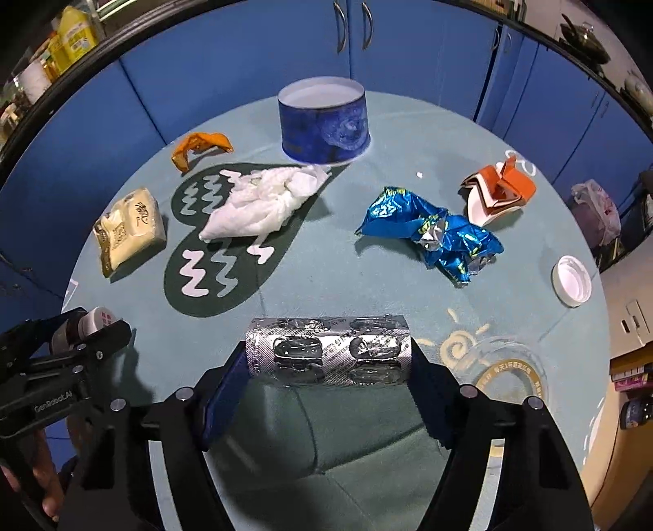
**what is distance of the orange-white carton at (498, 192) to the camera**
About 5.7 inches

**Answer this for the image: the blue foil wrapper at (433, 233) closer to the camera than the silver blister pack at (327, 351)? Return a boolean.**
False

**What's the depth of the blue paper bowl at (325, 119) in this frame?**
About 6.0 inches

**I'm wondering how far the blue paper bowl at (325, 119) is from the spot at pixel (282, 169).**
About 2.0 inches

**I want to know how far the spot at pixel (434, 291) is from the camera.**
About 5.5 inches

**Report the point-to-point distance between the silver blister pack at (327, 351) and the orange-white carton at (498, 192).**
About 6.4 inches

**What's the camera's distance to the spot at pixel (320, 61)?**
About 12.9 inches

